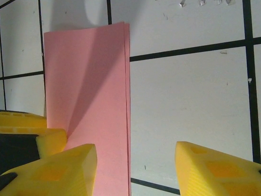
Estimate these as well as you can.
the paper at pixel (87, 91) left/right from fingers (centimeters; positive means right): -4
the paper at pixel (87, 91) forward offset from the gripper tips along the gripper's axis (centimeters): 9
